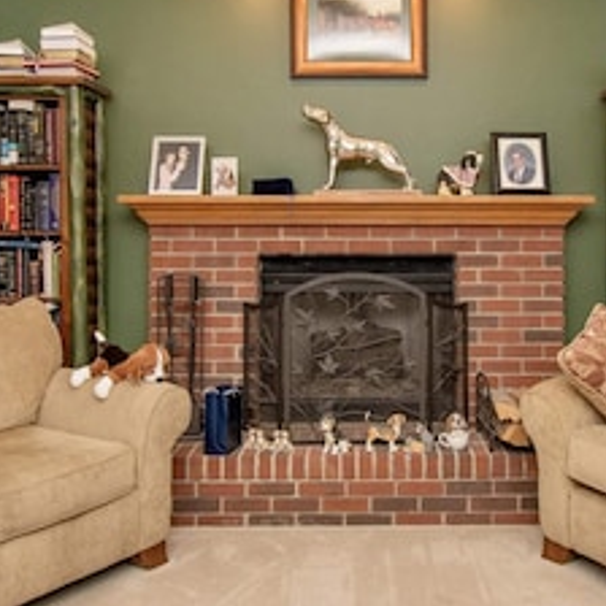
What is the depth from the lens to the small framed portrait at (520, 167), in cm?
374.0
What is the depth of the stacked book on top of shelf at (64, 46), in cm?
349.8
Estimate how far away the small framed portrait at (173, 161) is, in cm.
369.9
